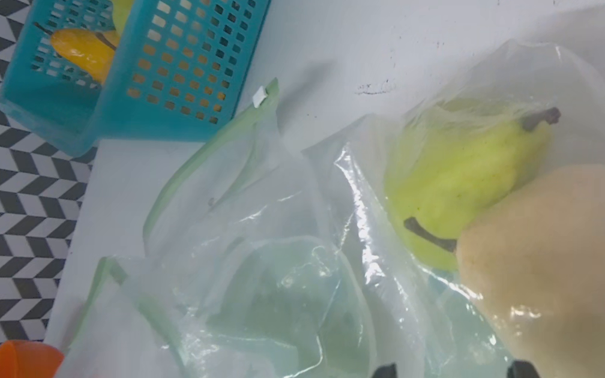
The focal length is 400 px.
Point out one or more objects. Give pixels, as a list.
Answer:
- pale pear (597,281)

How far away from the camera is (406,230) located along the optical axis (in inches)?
6.98

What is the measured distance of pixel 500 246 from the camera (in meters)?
0.126

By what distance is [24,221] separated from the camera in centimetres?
64.0

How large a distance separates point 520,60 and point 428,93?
0.195 ft

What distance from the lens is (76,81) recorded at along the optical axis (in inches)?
22.48

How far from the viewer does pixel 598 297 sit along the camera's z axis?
0.105 metres

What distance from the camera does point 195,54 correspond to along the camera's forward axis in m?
0.355

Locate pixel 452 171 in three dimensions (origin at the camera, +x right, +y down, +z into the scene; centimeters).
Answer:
(6.1, -0.6, 15.4)

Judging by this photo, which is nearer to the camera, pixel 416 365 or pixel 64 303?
pixel 416 365

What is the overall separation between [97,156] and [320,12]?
411mm

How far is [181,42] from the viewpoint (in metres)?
0.346

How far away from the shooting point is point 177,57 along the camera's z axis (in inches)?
13.67

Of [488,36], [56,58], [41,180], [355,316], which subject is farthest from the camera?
[41,180]

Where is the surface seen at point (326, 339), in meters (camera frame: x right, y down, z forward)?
(0.017, 0.082, 0.252)

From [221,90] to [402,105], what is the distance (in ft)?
0.610

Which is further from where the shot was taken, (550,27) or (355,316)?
(355,316)

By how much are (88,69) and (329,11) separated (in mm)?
308
